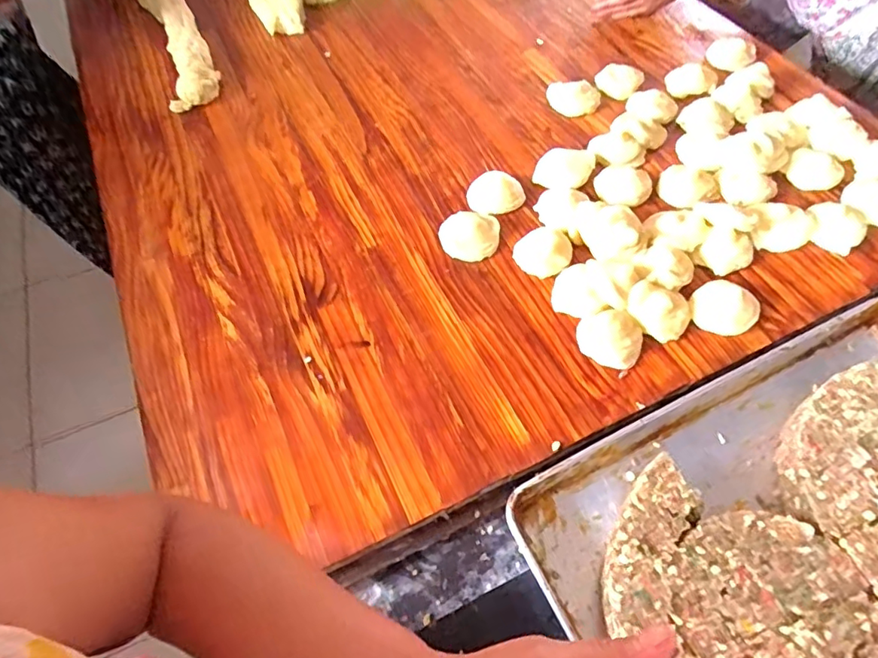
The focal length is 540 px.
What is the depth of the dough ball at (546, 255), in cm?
75.7
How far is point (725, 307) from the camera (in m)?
0.674
